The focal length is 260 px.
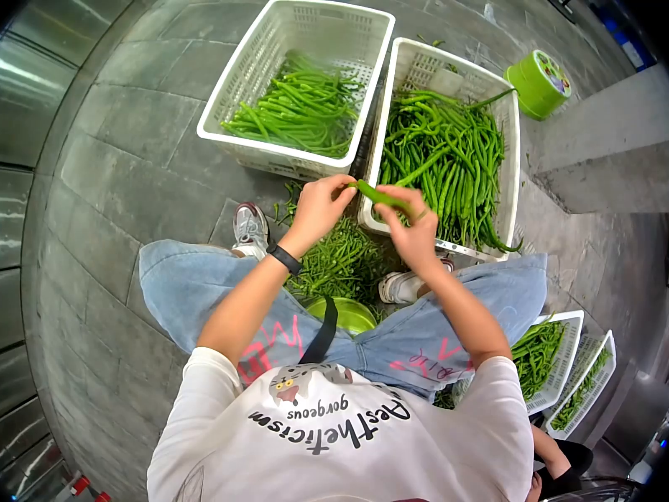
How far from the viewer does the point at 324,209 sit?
1.164ft

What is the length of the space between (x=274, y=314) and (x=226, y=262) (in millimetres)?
118

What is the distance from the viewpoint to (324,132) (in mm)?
622

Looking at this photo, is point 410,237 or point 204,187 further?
point 204,187

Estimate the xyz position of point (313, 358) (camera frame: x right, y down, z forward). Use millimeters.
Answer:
(-35, 186, 418)

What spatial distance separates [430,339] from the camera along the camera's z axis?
42.9 cm

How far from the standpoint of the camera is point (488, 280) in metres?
0.407

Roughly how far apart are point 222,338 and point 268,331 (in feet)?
0.345

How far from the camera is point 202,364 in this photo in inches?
10.84

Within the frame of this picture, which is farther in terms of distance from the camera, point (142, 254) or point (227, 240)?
point (227, 240)

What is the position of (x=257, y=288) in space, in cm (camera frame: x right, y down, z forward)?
(-10.2, 5.0, 32.6)

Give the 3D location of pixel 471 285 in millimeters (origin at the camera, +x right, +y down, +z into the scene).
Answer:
(256, 63, 426)

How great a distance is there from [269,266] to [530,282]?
0.442 m

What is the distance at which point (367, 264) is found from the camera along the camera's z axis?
77.2 centimetres

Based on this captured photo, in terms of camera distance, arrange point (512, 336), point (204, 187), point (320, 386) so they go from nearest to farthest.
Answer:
point (320, 386), point (512, 336), point (204, 187)

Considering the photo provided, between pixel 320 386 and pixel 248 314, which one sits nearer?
pixel 320 386

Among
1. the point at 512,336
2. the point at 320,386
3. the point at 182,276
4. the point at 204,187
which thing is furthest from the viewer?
the point at 204,187

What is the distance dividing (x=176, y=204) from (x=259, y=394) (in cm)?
76.9

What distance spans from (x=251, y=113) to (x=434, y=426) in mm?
685

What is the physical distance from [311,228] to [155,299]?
10.14 inches

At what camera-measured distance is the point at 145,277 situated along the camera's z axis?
30.3cm

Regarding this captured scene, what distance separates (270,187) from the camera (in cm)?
79.1

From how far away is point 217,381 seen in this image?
0.264m
